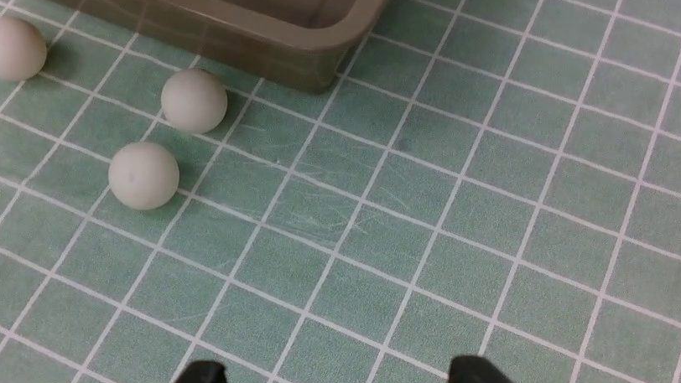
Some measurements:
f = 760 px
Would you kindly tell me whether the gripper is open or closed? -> The gripper is open.
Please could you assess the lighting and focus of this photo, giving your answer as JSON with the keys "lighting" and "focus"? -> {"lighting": "somewhat dim, with soft shadows", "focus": "the surface is fairly clear, but the dark tips at the bottom edge are blurred"}
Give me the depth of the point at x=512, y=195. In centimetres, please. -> 45.6cm
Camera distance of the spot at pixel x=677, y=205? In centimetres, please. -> 45.3cm
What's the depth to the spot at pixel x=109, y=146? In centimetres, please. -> 47.4cm
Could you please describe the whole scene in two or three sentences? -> Three plain, pale balls rest on a green surface marked with a grid of white lines, towards the upper left. Part of a brownish container with a raised rim is visible at the top edge. Two dark, blurred gripper tips show at the bottom of the photo.
